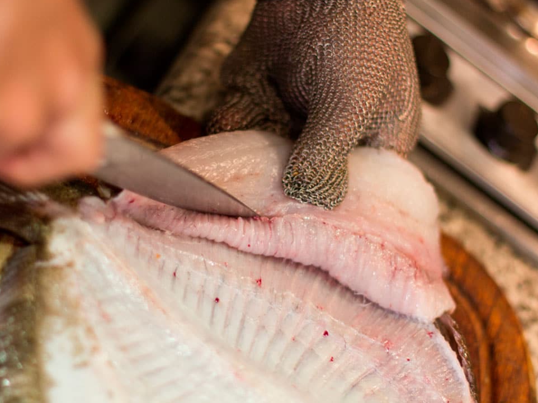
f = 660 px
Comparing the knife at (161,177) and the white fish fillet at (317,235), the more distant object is the white fish fillet.
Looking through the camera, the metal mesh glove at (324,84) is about 33.4 centimeters away.
